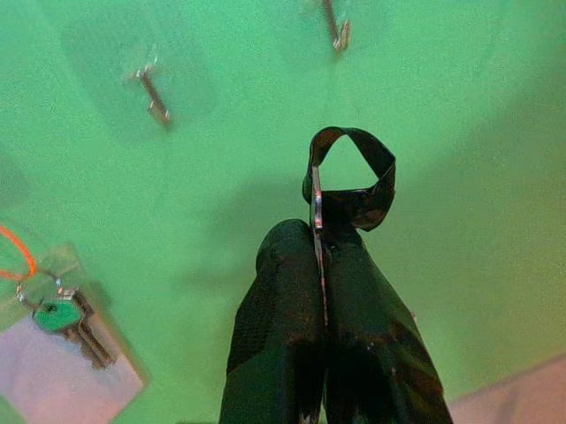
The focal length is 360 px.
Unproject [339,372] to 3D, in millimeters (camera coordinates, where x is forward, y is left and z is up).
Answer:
(63, -9, -28)

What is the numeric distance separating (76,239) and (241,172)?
0.10 metres

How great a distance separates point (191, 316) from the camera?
0.23 metres

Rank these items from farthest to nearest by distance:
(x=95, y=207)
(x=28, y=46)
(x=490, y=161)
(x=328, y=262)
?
(x=490, y=161)
(x=95, y=207)
(x=28, y=46)
(x=328, y=262)

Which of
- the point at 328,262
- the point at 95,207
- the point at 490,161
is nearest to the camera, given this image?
the point at 328,262

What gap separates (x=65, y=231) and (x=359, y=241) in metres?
0.17

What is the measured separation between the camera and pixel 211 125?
0.602 feet

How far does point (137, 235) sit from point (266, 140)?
0.290 feet

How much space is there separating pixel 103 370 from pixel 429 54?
0.25 m

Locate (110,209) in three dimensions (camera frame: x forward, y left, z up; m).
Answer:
(0.192, 0.093, 0.001)

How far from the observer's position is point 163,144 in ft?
0.60

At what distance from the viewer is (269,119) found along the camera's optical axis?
0.19 meters

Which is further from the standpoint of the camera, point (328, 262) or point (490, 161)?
point (490, 161)

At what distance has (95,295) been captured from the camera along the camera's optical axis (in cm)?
20.8

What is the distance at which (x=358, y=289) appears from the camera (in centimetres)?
6.6

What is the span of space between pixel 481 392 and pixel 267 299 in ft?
1.10

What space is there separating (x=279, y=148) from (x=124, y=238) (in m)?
0.10

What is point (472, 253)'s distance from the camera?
245mm

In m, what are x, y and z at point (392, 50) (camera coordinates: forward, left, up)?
(0.182, -0.054, 0.082)

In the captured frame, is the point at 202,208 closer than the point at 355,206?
No

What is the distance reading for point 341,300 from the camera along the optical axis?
65mm

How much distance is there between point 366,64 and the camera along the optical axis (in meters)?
0.18
